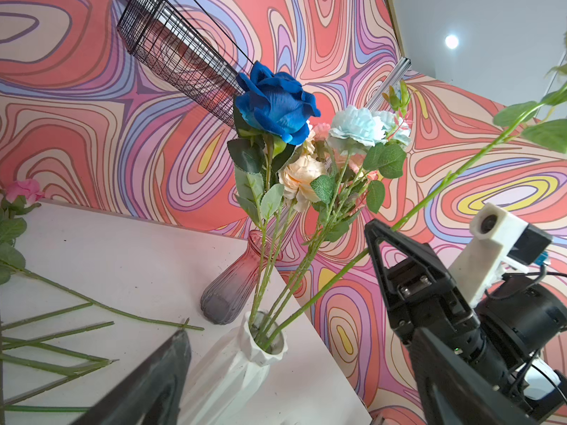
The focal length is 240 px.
<question>The white vase at (253,350) - right of the hand or not? Reply YES or NO. Answer 'NOT_FOUND' if you can't see it.</question>
<answer>NO</answer>
